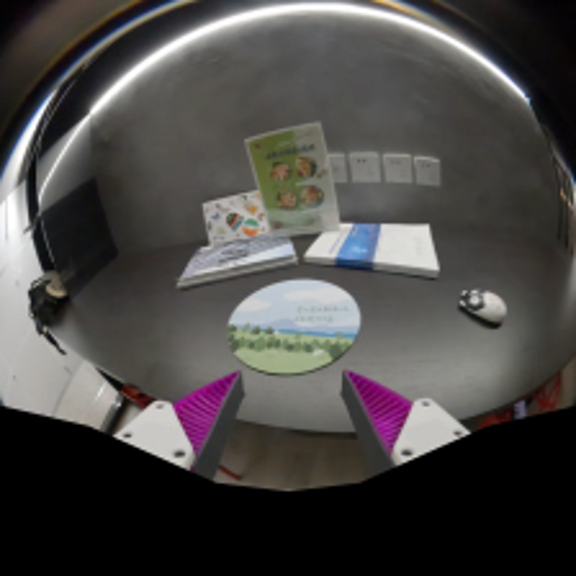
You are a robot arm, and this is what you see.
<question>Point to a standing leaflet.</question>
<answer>column 286, row 176</answer>
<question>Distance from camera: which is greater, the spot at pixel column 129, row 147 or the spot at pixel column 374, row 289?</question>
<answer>spot at pixel column 129, row 147</answer>
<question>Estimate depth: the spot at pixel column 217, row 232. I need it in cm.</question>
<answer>70.3</answer>
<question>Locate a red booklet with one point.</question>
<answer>Not in this picture.</answer>
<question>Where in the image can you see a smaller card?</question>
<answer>column 235, row 219</answer>
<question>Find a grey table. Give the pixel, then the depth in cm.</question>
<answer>column 155, row 309, 45.9 cm</answer>
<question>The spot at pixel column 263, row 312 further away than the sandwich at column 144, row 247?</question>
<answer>Sandwich not visible.</answer>
